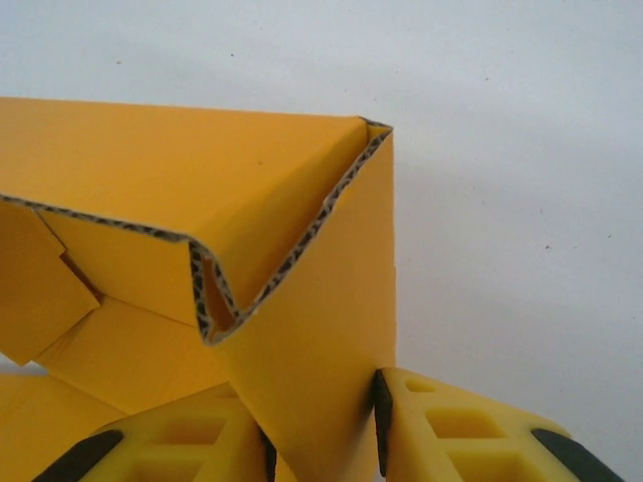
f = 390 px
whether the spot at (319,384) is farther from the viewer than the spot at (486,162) no
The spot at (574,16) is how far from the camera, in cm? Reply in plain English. That's 24.7 cm.
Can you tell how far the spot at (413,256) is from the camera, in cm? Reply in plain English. Close to 18.0 cm.
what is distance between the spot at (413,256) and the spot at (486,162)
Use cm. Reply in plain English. I get 6.7 cm.
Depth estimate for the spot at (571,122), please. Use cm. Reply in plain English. The depth is 20.7 cm.
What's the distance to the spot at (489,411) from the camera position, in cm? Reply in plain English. 6.9 cm.
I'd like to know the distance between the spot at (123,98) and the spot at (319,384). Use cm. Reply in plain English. Roughly 26.2 cm in a straight line.
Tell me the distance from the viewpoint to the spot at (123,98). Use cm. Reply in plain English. Close to 25.9 cm.
